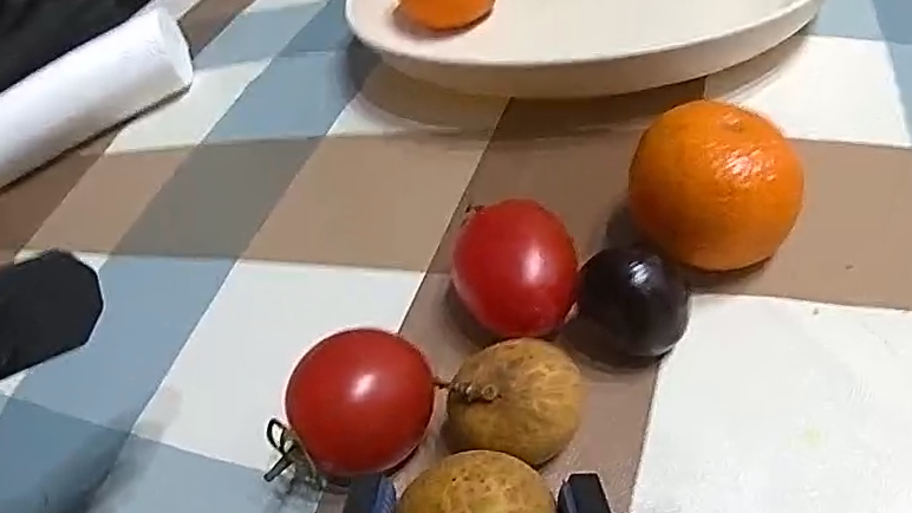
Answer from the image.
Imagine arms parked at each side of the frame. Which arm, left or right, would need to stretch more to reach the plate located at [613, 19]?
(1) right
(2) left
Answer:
2
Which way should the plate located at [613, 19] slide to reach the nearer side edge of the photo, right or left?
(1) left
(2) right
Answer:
2
